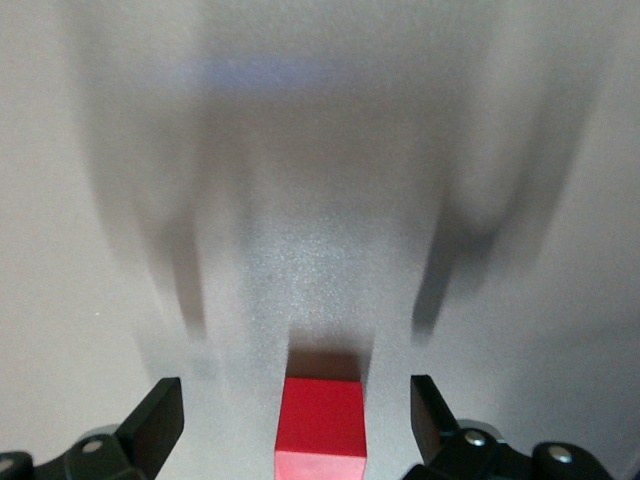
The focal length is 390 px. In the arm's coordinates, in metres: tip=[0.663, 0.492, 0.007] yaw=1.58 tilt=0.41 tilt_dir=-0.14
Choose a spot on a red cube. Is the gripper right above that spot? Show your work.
Red cube: pixel (321, 442)
Where the gripper would land: (296, 382)
Gap right in the picture ≈ 0.012 m
Gap up in the picture ≈ -0.003 m
Picture right, in the arm's axes = (cos(yaw), sin(yaw)) = (cos(1.58), sin(1.58)) = (-0.009, 1.000)
Picture up, in the arm's axes = (-sin(yaw), cos(yaw)) = (-1.000, -0.009)
Move = gap right * picture right + gap up * picture up = 0.012 * (-0.009, 1.000) + (-0.003) * (-1.000, -0.009) = (0.003, 0.012) m
Target = tip + move = (0.663, 0.492) + (0.003, 0.012) = (0.666, 0.504) m
Distance to move = sqrt(0.003^2 + 0.012^2) = 0.012 m
Lined up (within 0.02 m)? 0.012 < 0.02, so yes
